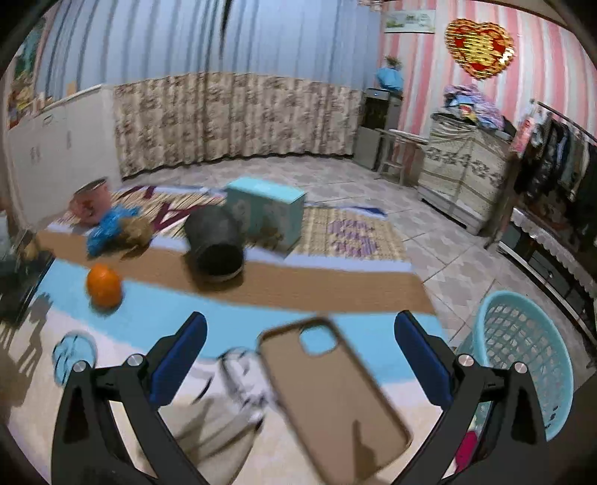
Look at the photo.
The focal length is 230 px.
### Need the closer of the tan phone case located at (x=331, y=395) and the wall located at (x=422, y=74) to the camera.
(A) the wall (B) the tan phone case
(B) the tan phone case

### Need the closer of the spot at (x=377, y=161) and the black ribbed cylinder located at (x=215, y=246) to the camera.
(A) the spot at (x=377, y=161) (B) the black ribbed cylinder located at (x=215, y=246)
(B) the black ribbed cylinder located at (x=215, y=246)

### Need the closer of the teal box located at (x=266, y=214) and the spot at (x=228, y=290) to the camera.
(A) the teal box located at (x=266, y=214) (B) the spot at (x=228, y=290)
(B) the spot at (x=228, y=290)

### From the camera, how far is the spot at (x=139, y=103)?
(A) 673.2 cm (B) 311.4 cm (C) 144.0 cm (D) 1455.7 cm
(C) 144.0 cm

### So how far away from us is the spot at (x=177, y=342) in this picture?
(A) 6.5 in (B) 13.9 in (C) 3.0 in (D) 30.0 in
(C) 3.0 in

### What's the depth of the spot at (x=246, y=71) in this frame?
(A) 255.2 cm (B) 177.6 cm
(B) 177.6 cm

